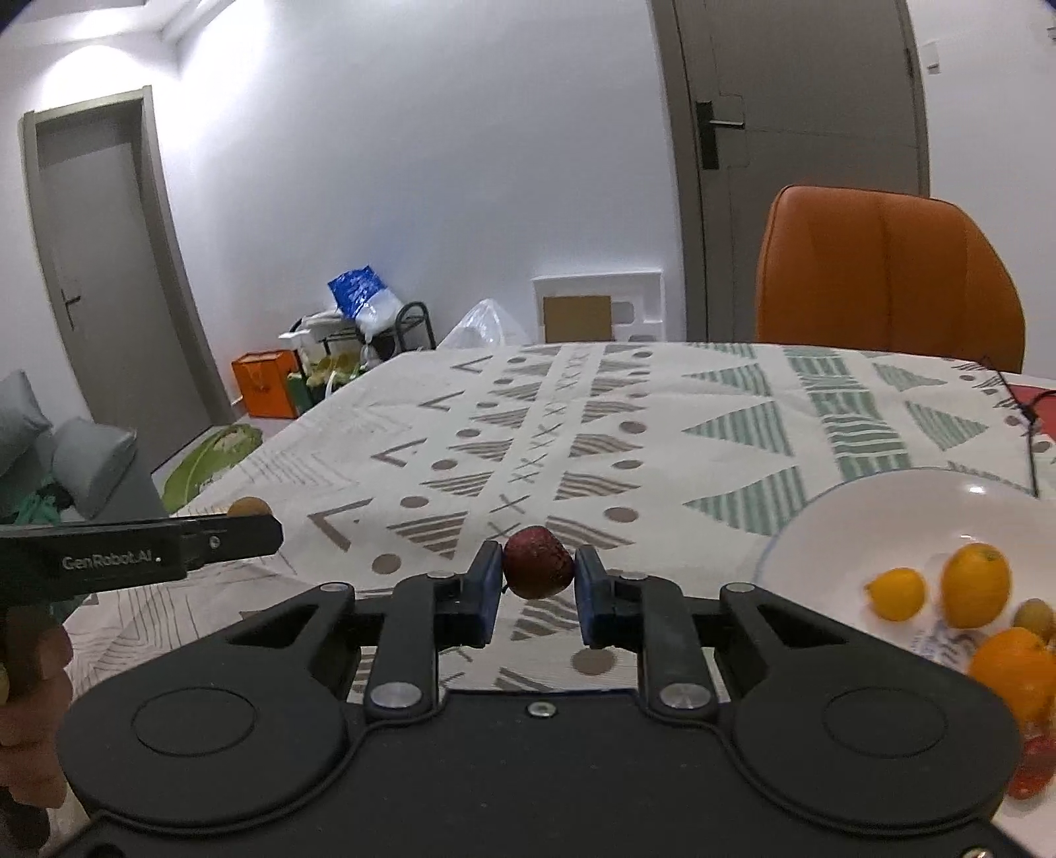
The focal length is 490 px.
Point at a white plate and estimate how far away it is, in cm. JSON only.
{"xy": [870, 525], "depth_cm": 18.9}
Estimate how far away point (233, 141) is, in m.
1.667
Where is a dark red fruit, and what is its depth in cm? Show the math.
Position in the image: (536, 564)
Opposite edges: (522, 529), (550, 595)
Span in the image = √((550 - 522)² + (595 - 529)²) = 72 px
True span ≈ 1.9 cm
Depth = focal length · true span / span in the image = 490 · 1.9 / 72 = 12.9 cm
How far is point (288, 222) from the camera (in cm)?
183.0
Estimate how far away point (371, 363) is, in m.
1.841
